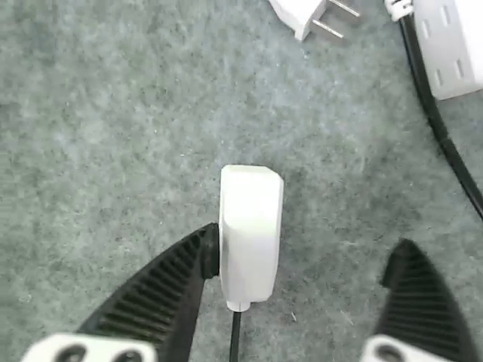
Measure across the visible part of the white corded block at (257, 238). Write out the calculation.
True size ≈ 2.2 cm
Edges: (219, 237), (279, 240)
Apparent size = √((279 - 219)² + (240 - 237)²) = 60 px
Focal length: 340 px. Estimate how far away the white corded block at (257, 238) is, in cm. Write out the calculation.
Depth = focal length · true size / apparent size = 340 · 2.2 / 60 = 12.5 cm
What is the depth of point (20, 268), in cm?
14.5
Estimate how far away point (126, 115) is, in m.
0.147
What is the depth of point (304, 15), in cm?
13.8
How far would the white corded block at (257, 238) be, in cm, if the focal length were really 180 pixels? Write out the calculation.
Depth = focal length · true size / apparent size = 180 · 2.2 / 60 = 6.6 cm
